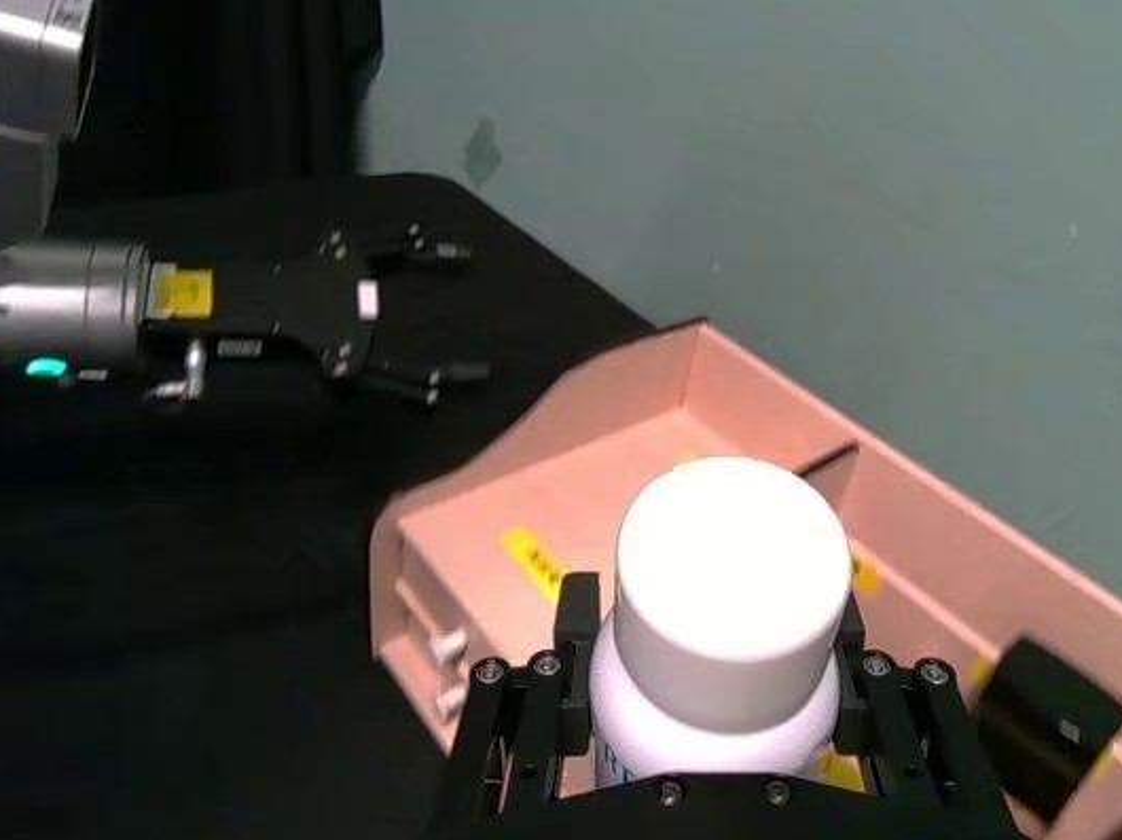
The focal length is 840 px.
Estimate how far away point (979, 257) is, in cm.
49.2
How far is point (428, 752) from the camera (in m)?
0.353
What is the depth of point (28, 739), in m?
0.329
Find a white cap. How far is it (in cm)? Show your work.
Pixel: (695, 591)
Endpoints: (727, 731), (737, 458)
Apparent span = sqrt((737 - 727)^2 + (731 - 458)^2) = 273 px
Real span ≈ 4.1 cm
Depth = focal length * real span / apparent span = 840 * 4.1 / 273 = 12.6 cm
